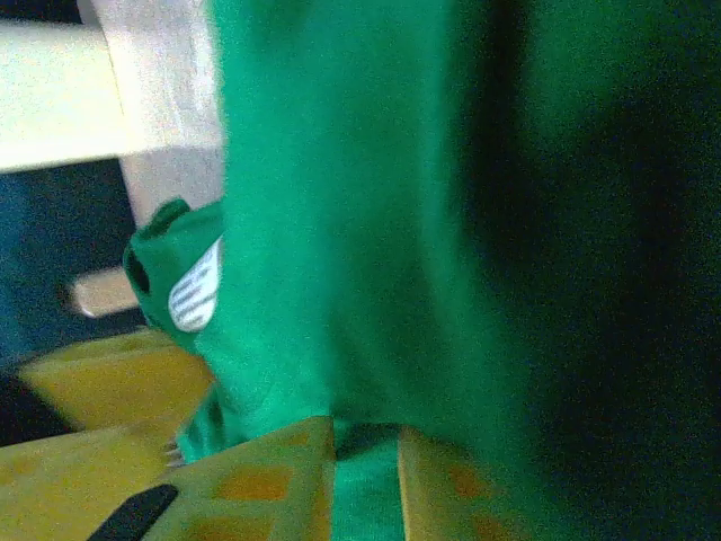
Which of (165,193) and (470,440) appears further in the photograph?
(165,193)

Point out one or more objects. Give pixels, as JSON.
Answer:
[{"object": "label", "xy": [195, 295]}, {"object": "shirt", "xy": [338, 169]}]

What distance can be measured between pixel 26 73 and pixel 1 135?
6.0cm

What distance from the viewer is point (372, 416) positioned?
83mm

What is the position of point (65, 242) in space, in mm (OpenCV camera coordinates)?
(-408, -44, 601)

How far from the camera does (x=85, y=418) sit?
0.152 metres

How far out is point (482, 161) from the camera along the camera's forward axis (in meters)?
0.058

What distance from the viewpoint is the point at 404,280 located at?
0.228 feet

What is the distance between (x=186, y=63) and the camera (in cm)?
22.3

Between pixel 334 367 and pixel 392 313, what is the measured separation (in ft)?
0.062

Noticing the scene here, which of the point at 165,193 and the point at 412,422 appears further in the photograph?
the point at 165,193

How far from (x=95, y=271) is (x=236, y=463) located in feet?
2.166

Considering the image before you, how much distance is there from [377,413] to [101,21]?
0.496 meters

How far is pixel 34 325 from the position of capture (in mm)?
588

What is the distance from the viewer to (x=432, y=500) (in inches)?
2.35

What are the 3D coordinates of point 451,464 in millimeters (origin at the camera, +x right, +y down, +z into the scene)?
(14, 30, 70)

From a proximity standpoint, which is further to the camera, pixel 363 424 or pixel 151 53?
pixel 151 53

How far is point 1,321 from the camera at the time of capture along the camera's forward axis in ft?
1.867
